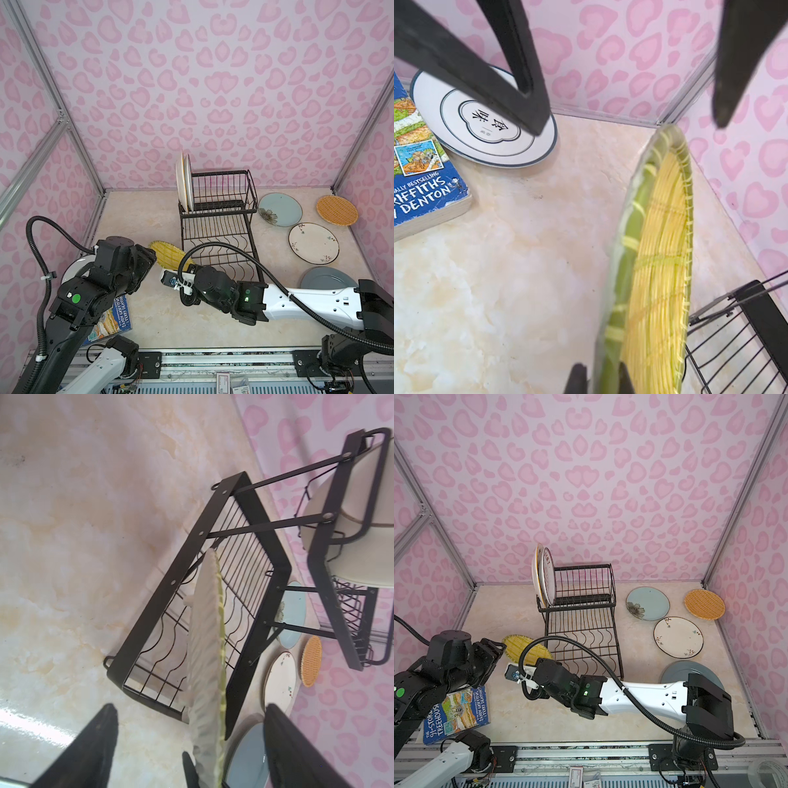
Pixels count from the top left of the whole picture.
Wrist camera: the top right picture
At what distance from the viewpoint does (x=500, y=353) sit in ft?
0.906

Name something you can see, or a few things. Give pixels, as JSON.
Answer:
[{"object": "yellow plate", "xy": [654, 247]}]

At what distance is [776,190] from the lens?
58.7 cm

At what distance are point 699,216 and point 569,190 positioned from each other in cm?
28.6

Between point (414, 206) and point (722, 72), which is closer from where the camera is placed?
point (722, 72)

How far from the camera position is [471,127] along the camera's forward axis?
16.46 inches

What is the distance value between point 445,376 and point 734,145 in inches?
25.94

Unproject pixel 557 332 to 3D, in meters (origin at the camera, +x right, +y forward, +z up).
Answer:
(-0.037, 0.314, -0.141)

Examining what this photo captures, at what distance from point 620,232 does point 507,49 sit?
0.249 feet

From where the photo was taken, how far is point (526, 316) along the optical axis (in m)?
0.308

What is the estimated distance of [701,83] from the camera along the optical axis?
70.3cm

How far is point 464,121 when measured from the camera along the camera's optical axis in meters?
0.418

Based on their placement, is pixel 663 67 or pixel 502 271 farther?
pixel 663 67

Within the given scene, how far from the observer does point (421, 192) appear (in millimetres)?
301

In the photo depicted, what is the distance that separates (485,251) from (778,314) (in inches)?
16.01

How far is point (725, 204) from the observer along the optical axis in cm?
67.0

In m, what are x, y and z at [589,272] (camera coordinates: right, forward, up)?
(-0.002, 0.378, -0.094)

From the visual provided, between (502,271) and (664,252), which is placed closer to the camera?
(664,252)
